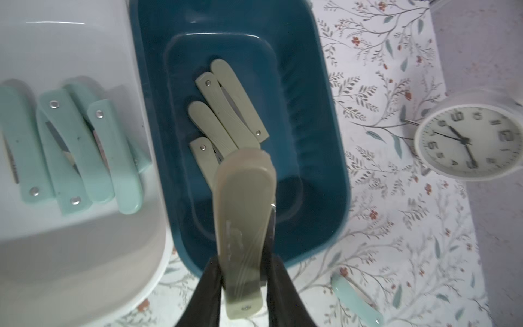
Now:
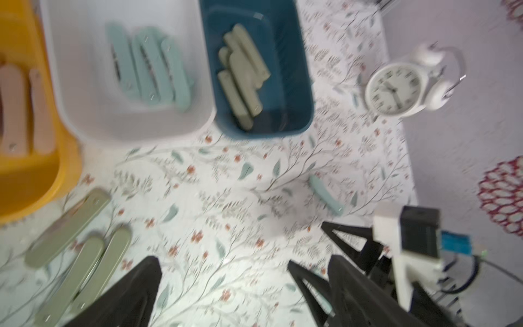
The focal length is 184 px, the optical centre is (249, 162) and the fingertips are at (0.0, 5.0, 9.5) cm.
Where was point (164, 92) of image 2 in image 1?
[96, 189]
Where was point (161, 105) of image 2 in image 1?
[91, 210]
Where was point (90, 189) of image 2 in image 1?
out of view
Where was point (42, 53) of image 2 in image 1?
out of view
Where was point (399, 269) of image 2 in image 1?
out of view
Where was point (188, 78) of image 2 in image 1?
[138, 157]
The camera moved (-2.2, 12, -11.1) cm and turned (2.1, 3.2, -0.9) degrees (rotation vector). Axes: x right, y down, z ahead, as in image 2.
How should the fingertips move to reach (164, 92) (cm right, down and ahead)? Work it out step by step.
In image 1: (96, 189)
Lens distortion: small
With the camera's turn undone = (96, 189) rotated by (-2.1, -3.2, 0.9) degrees = (76, 195)
Parallax in y = 195 - 92 = 103 px
Pixels from centre = 195 - 162 = 33 px
Depth = (focal length * move down - pixels from centre * move ahead) / parallax = (184 * 12 - 33 * (-11.1)) / 103 = (2208 - (-366.3)) / 103 = 2574.3 / 103 = 25.0 cm
Right of the camera: about -11.5 cm
Down from the camera: about -8.9 cm
From the fingertips = (right, down, depth) - fingertips = (-11.5, -8.9, 25.0) - (0.0, 5.0, 9.5) = (-11.5, -13.9, 15.5) cm
Would the fingertips close on that exact spot? no
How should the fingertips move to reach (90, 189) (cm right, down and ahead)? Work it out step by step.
In image 1: out of view, so can't triangulate
Depth: about 23.2 cm
Right of the camera: about -20.1 cm
Down from the camera: about 3.2 cm
From the fingertips = (right, down, depth) - fingertips = (-20.1, 3.2, 23.2) - (0.0, 5.0, 9.5) = (-20.1, -1.8, 13.7) cm
Would the fingertips close on that exact spot? no
